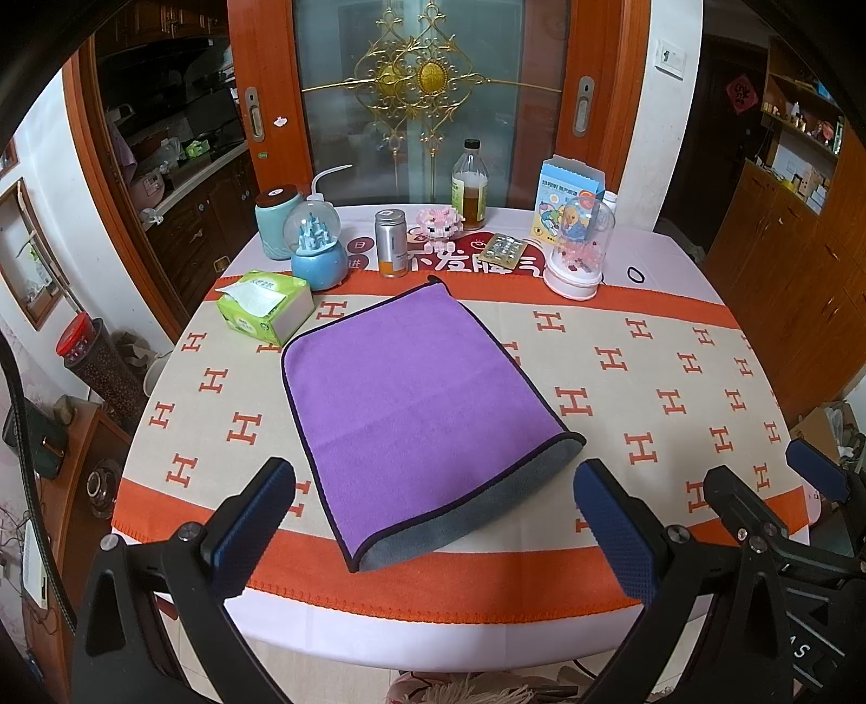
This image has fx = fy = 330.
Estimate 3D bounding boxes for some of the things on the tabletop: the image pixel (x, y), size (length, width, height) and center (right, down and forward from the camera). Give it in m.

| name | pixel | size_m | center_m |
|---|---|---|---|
| purple towel | [418, 430] | [0.343, 0.289, 0.031] | [-0.027, 0.053, 0.399] |

